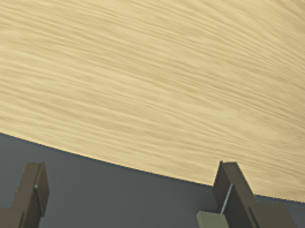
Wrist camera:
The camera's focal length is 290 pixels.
How far would I have to move to get from the surface at x=103, y=46 to the surface at x=262, y=36 in a straight line? (in millimeters) A rough figure will do.

Approximately 188 mm.

How far would I have to move to get from the surface at x=259, y=49 to the surface at x=126, y=220 in a straight line? (in millimeters) A rough figure will do.

Approximately 1597 mm.

How far would I have to move to get from the surface at x=27, y=25 to the surface at x=254, y=85 in a straight line? (in millimeters) A rough figure will do.

Approximately 282 mm.

How far does the surface at x=259, y=49 lie from the point of view of this shot? (in millimeters) A rough figure will do.

Approximately 335 mm.

The surface at x=254, y=85: less than 500 mm from camera? (yes/no)

Yes.

